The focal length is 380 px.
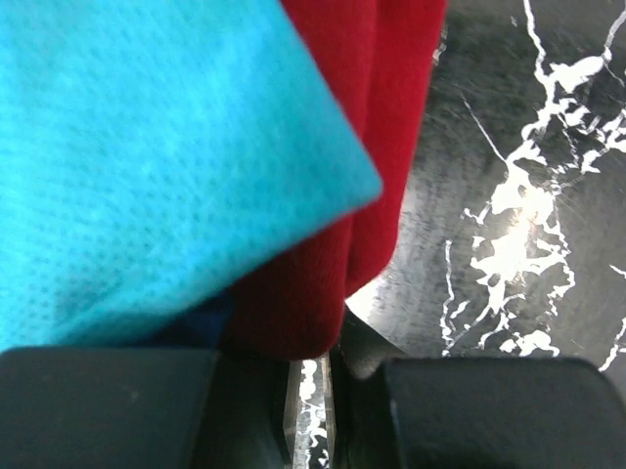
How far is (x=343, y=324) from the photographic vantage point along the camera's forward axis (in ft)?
0.309

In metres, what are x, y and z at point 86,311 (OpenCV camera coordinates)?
(-0.037, 0.012, 0.061)

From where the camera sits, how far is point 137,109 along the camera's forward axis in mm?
61

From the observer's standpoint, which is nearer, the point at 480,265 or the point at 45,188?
the point at 45,188

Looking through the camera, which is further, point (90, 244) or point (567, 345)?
point (567, 345)

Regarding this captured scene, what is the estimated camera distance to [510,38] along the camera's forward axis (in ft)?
0.475

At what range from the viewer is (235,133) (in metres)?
0.060

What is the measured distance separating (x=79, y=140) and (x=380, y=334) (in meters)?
0.071

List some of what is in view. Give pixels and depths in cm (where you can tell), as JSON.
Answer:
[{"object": "red t-shirt", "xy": [324, 245]}, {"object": "turquoise cloth", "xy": [147, 147], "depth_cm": 6.1}]

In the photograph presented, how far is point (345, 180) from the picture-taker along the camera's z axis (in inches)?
2.52

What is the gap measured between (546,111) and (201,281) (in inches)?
6.19

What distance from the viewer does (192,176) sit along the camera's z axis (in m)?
0.060

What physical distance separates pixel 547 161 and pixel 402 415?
0.528ft

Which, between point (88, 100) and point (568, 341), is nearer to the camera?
point (88, 100)

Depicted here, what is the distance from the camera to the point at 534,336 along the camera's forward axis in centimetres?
19.4

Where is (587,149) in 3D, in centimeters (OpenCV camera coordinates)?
(11.5, -3.8, 15.9)

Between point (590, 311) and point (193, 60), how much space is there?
0.212 m

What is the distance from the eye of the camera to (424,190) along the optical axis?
0.168m
